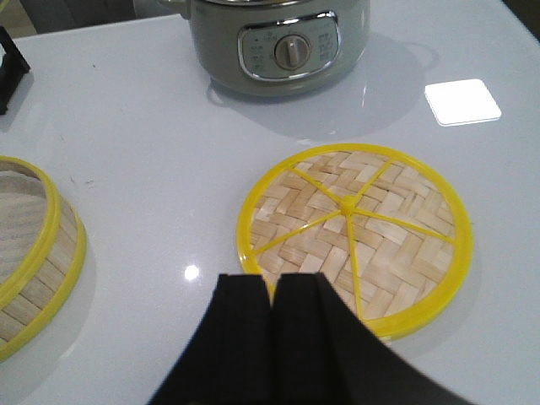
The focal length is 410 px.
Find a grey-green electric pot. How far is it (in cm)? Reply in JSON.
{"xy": [259, 46], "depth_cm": 47.8}
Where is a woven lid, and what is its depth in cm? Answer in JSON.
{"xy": [360, 214], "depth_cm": 38.2}
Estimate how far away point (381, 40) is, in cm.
62.4
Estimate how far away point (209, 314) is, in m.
0.097
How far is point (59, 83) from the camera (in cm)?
65.3
